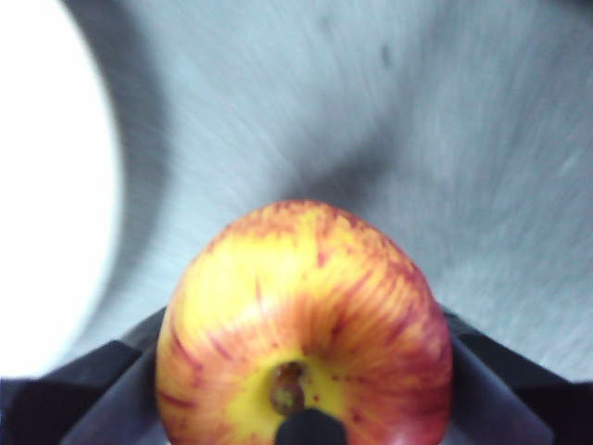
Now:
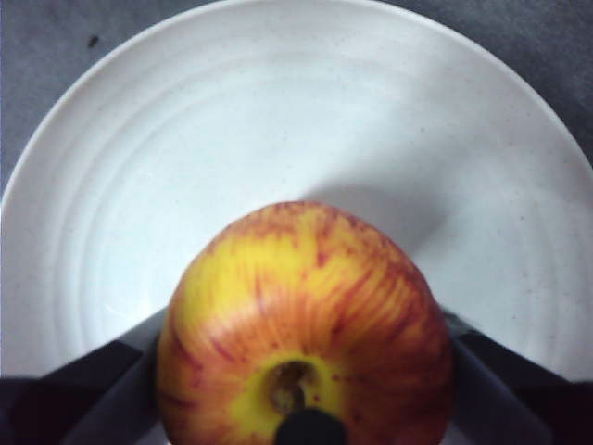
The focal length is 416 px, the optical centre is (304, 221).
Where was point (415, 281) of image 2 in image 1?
on the gripper
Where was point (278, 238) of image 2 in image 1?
moved
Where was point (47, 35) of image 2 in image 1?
out of view
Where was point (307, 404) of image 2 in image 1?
moved
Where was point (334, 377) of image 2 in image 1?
moved
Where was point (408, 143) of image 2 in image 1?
out of view
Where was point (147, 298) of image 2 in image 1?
out of view
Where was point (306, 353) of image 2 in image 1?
moved
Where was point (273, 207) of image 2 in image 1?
moved
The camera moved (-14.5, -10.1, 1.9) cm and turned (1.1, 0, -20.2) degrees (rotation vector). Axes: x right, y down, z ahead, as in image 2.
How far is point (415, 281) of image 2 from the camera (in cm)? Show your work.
In image 1: it moves with the camera, so can't triangulate
Depth by eye ~ 9.0 cm
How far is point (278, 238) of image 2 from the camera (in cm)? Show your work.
In image 1: it moved, so can't triangulate
Depth by eye ~ 8.5 cm
